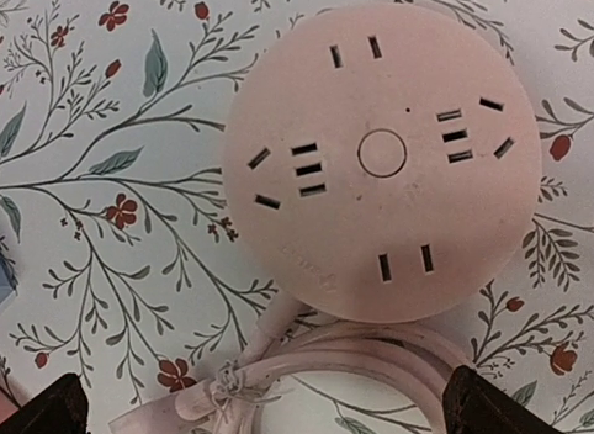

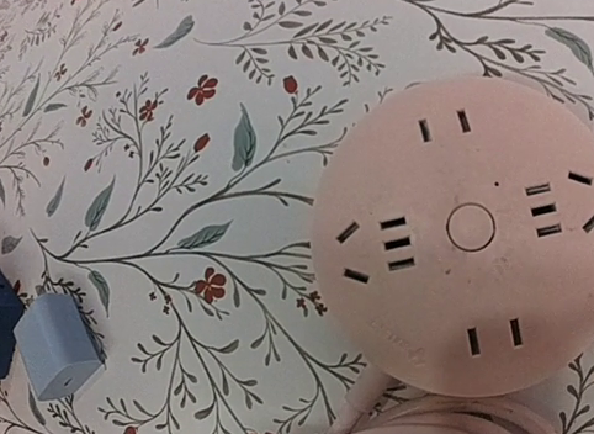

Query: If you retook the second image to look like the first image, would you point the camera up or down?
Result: down
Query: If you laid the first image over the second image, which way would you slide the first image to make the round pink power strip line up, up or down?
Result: down
